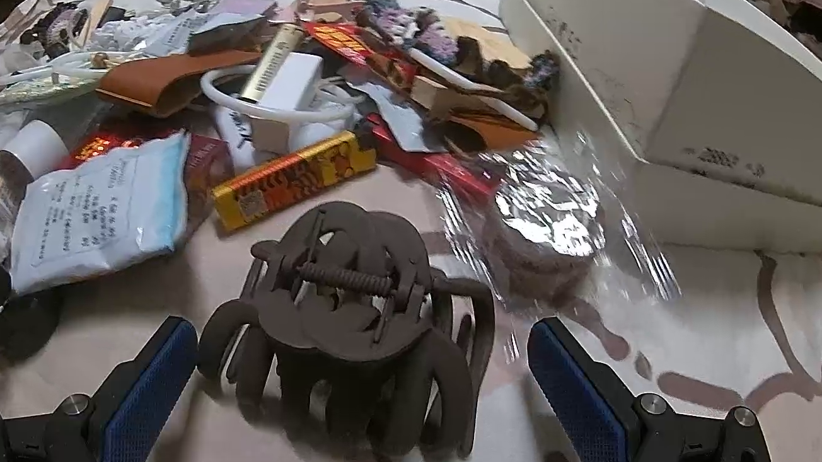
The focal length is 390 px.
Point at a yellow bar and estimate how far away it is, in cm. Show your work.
Location: (293, 178)
Edges: (216, 212), (365, 145)
Size in the image = √((365 − 216)² + (212 − 145)²) = 163 px
True size ≈ 7.1 cm
Distance from the camera = focal length × true size ÷ size in the image = 390 × 7.1 ÷ 163 = 17.0 cm
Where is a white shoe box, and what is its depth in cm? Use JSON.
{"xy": [677, 77], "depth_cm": 9.9}
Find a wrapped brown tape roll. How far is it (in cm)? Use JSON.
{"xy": [544, 229], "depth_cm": 12.2}
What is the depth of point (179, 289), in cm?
13.3
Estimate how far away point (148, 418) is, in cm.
7.1
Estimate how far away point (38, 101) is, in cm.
14.8
